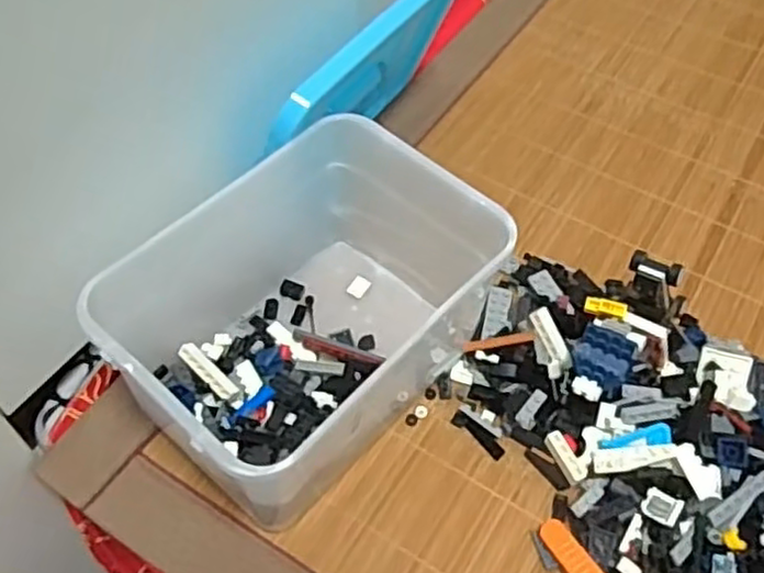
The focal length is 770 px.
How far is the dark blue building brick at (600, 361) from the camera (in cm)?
45.8
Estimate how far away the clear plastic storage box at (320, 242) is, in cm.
46.5
